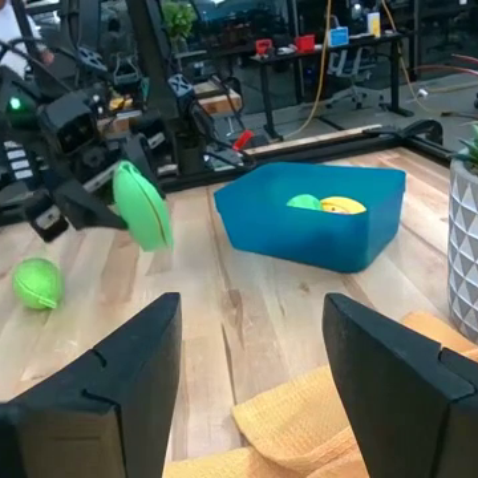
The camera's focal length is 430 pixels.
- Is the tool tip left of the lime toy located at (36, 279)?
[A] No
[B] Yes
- [A]
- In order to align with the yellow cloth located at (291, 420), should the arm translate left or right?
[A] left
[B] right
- [B]
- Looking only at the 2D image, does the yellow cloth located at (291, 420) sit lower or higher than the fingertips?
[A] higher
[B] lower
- [B]
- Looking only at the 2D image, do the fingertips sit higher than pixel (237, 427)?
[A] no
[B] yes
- [B]
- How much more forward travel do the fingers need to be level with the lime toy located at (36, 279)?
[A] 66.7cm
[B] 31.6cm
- [B]
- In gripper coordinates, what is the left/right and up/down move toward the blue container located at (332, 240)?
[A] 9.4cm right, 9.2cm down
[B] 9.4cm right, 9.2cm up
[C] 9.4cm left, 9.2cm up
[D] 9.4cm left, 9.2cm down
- [A]
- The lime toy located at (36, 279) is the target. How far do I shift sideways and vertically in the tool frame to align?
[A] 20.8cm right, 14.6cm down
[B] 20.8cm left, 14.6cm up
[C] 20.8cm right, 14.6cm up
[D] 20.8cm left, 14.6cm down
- [D]
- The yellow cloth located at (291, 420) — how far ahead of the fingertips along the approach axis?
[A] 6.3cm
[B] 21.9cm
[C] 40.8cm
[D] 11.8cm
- [D]
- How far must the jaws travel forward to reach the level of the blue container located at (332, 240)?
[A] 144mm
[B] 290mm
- [B]
